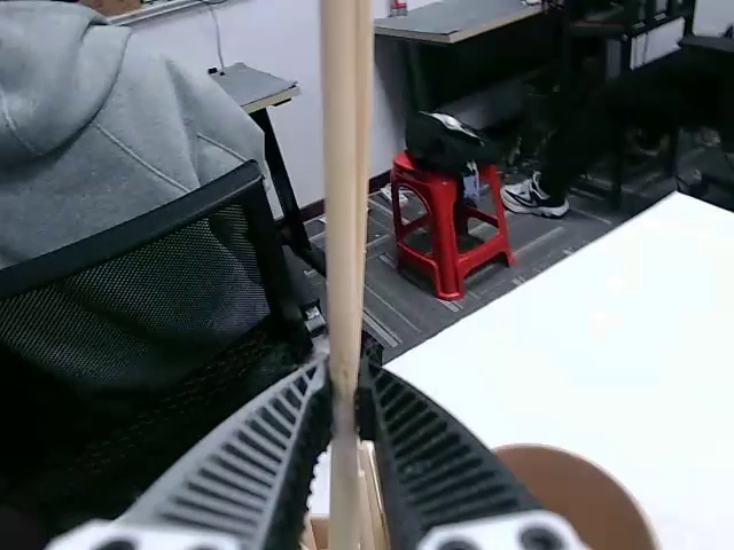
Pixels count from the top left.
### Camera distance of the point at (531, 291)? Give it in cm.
Estimated at 48.1 centimetres.

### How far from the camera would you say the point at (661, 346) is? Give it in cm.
It's about 41.4 centimetres away.

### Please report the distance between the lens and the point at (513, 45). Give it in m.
1.843 metres from the camera.

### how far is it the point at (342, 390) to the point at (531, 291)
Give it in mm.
The distance is about 396 millimetres.

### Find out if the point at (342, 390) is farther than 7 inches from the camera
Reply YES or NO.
NO.

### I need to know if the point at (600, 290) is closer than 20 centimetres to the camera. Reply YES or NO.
NO.

